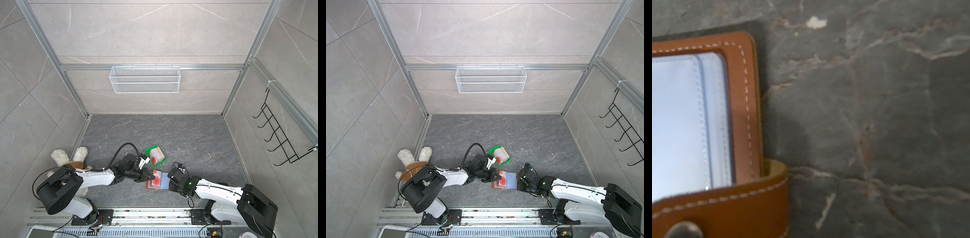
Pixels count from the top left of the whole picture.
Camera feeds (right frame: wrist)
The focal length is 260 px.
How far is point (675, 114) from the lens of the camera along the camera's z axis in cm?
8.6

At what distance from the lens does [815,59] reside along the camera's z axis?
8.4cm

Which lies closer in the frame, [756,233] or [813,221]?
[756,233]

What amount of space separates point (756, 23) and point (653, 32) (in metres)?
0.04

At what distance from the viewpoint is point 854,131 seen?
0.282 ft

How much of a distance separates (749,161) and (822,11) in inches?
2.06

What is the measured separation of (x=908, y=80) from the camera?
81 millimetres

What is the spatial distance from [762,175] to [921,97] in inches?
2.19

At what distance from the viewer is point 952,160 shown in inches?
3.27

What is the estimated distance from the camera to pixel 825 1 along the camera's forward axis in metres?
0.08

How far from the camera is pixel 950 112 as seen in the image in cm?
8.1

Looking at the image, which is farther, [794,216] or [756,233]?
[794,216]

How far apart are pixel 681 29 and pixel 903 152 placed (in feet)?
0.29

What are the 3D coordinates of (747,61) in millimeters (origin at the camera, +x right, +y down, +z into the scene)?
(-22, -18, 83)

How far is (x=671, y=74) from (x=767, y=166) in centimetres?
4.6

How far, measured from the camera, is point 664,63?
0.274ft

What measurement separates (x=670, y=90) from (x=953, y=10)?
0.298ft

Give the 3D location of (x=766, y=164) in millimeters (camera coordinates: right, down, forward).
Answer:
(-17, 15, 91)

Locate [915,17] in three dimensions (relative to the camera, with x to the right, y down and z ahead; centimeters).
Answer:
(2.9, -2.7, 7.8)

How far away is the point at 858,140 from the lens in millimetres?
86
